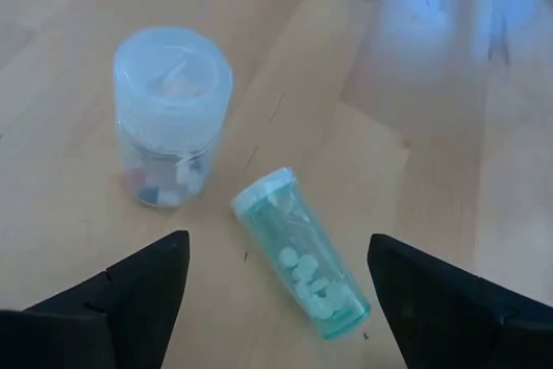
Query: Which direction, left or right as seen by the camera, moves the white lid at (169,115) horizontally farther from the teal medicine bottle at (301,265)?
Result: left
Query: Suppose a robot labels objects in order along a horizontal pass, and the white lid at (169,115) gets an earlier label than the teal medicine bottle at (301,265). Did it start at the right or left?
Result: left
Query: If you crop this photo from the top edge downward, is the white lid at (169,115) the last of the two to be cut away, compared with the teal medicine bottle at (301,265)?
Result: no
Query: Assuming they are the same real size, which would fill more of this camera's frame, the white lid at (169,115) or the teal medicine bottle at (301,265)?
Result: the white lid
